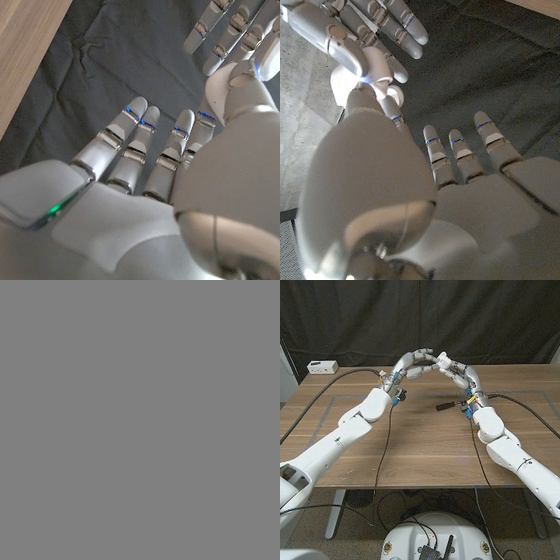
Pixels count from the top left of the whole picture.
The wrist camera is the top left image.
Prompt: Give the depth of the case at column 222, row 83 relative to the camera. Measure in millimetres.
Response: about 121mm

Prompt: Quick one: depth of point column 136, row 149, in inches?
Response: about 5.4in

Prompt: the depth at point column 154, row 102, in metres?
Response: about 0.560m

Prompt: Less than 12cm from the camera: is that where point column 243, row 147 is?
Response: yes

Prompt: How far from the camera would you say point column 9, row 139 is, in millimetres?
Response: about 459mm

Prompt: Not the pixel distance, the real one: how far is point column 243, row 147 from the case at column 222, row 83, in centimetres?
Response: about 7.4cm

